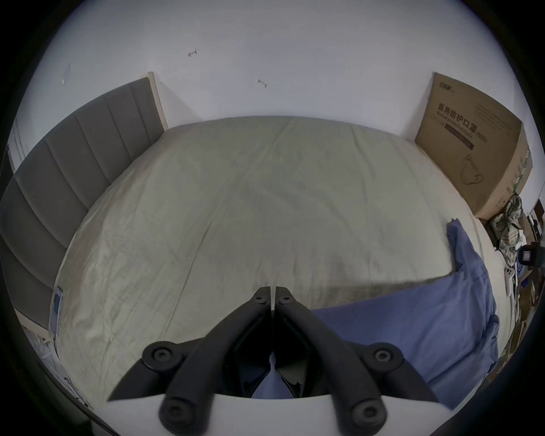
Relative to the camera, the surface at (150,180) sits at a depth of 38 cm.
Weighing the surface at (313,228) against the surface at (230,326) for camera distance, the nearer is the surface at (230,326).
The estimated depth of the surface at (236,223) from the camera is 27 cm.
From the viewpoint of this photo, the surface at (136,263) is 22 cm away.
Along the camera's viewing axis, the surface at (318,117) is 69 cm out.
